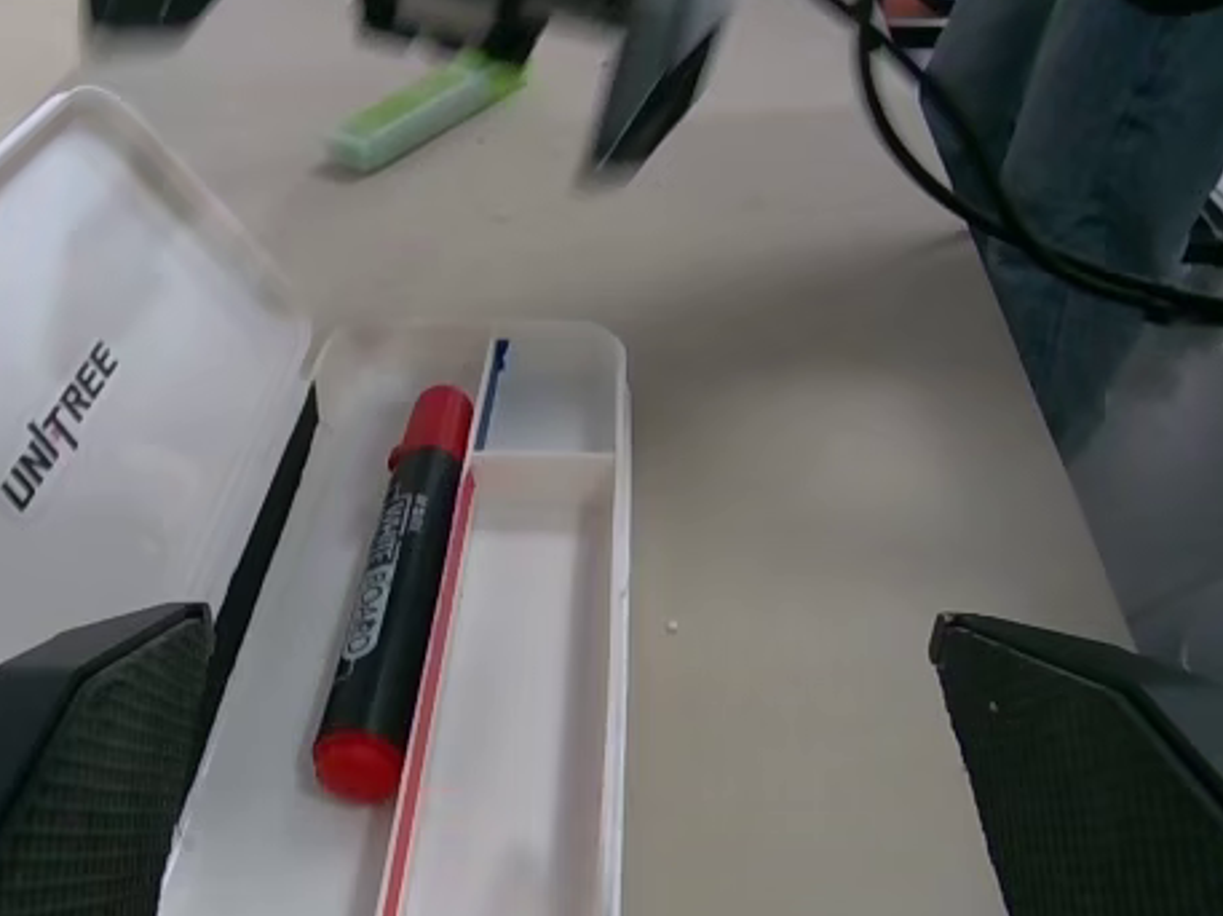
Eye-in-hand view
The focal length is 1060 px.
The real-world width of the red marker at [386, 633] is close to 0.016m.
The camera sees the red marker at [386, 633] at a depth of 0.208m.
